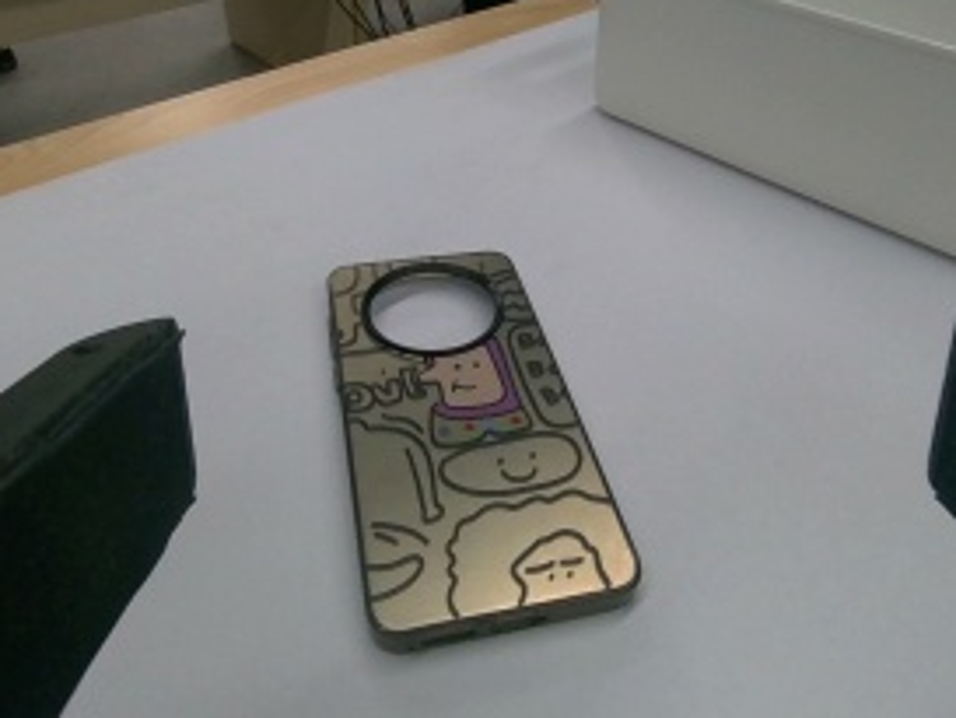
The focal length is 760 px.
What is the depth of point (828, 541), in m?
0.236
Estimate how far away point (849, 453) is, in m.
0.263
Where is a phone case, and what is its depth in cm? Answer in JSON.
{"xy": [499, 551], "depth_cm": 21.7}
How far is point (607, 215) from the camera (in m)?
0.378
